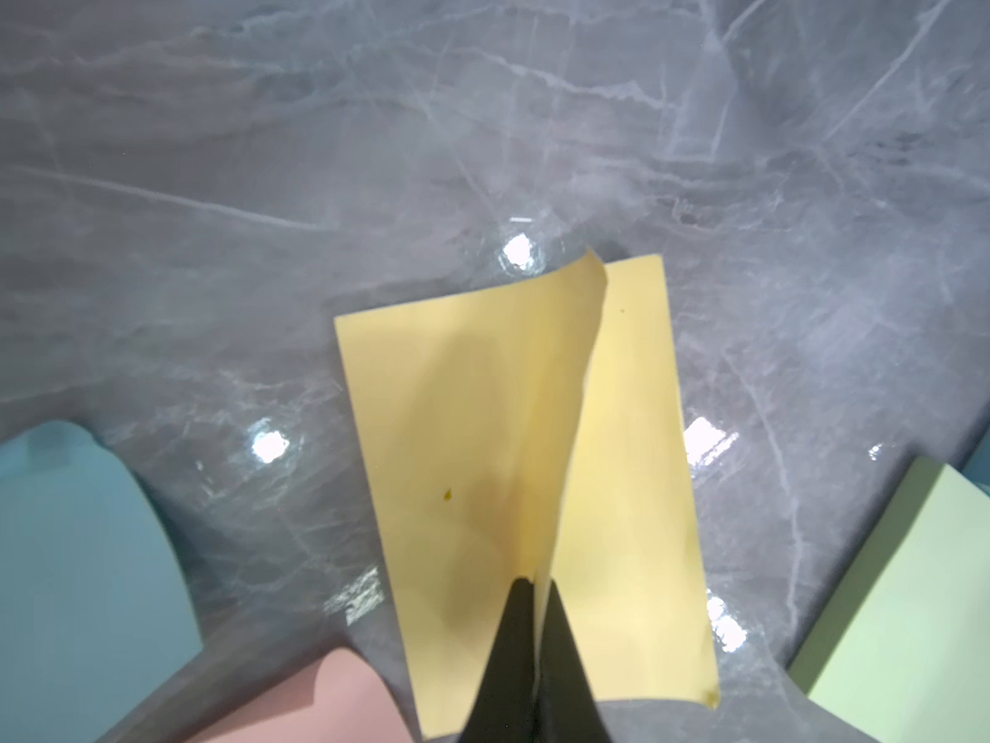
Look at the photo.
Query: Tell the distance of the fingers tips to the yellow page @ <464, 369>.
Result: roughly 53 mm
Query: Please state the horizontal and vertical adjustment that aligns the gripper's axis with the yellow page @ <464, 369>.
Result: left: 18 mm and up: 40 mm
